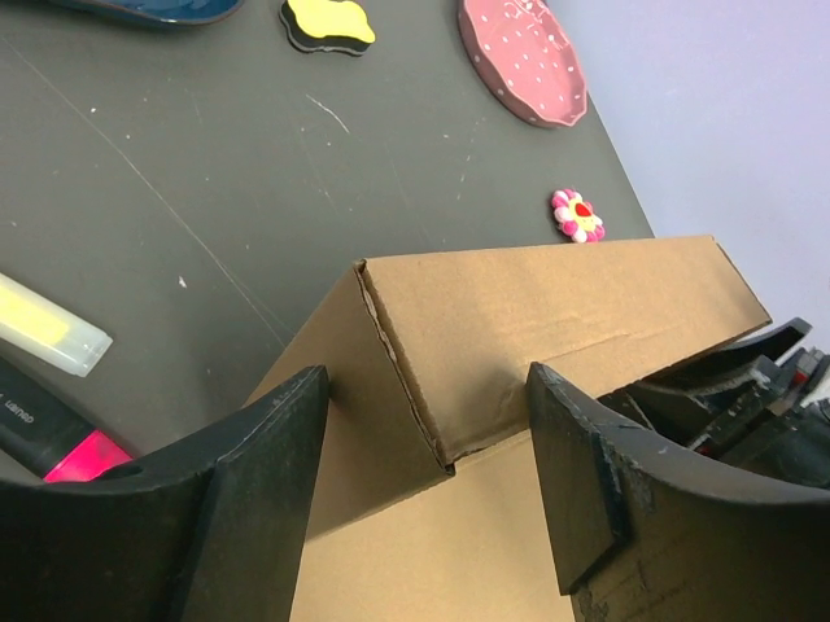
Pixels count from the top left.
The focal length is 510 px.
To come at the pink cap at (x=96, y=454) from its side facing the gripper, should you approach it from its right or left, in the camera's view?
right
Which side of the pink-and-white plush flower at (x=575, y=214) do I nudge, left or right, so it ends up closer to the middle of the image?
right
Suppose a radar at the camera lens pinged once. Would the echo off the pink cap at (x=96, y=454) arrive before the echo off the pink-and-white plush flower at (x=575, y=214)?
yes
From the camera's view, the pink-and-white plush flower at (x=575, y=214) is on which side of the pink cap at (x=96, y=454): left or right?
right
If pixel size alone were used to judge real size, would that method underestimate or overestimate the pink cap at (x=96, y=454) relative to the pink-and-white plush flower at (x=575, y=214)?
overestimate
